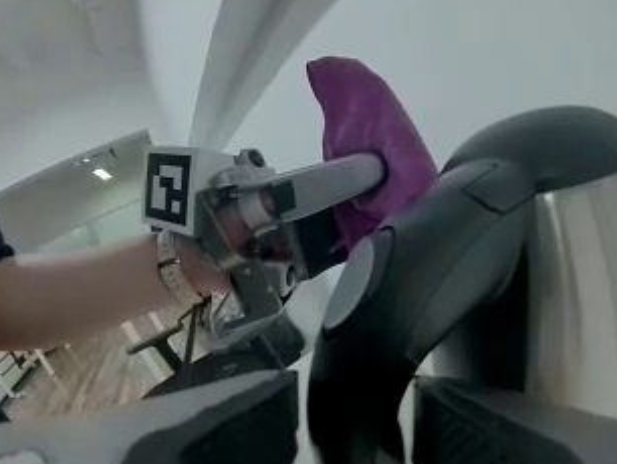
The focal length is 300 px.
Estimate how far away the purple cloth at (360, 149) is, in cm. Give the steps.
Real size ≈ 6.9 cm
Edge pixels: (323, 157), (420, 137)
Apparent size = √((420 - 323)² + (157 - 137)²) = 99 px
Distance = focal length · real size / apparent size = 300 · 6.9 / 99 = 20.9 cm
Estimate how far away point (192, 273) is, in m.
0.24
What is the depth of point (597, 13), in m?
0.24
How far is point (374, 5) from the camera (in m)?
0.48
